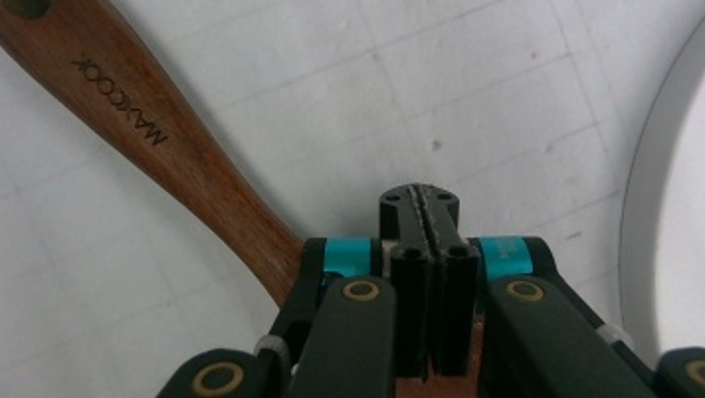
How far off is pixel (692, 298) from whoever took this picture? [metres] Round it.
Estimated at 0.10 m.
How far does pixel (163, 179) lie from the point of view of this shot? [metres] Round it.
Roughly 0.09 m.
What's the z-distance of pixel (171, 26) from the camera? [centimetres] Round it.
11 cm, roughly.
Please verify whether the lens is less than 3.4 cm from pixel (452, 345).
no
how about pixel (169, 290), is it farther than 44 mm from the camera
yes
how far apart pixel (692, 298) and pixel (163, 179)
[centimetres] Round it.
Roughly 13 cm in a straight line.
